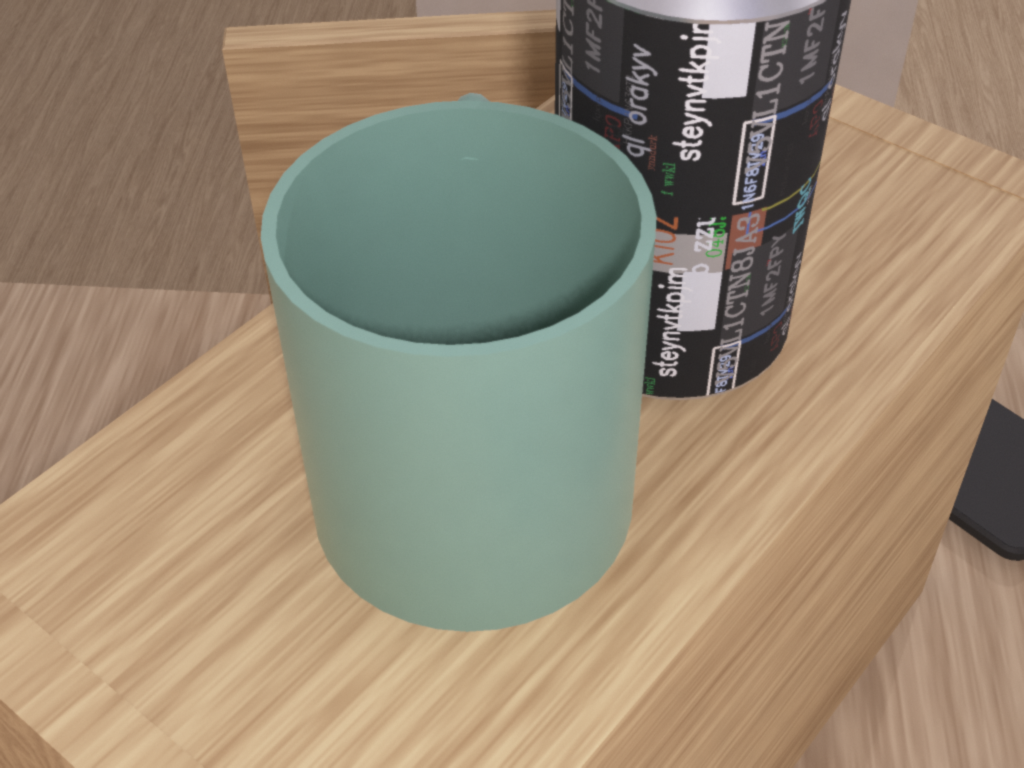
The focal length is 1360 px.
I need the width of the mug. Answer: 7.6 centimetres
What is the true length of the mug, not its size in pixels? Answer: 12.0 centimetres
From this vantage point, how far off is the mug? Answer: 26.5 centimetres
